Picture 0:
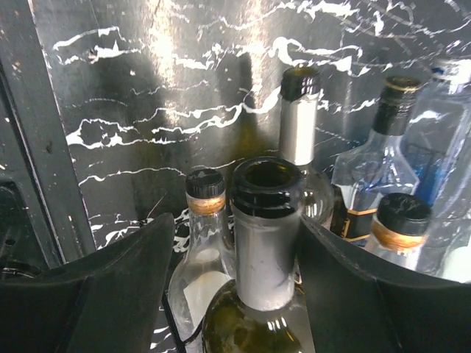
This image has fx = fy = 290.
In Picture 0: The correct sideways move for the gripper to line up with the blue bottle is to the right.
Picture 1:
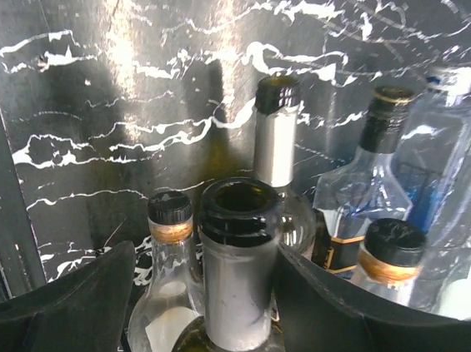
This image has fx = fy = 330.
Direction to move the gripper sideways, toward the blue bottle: right.
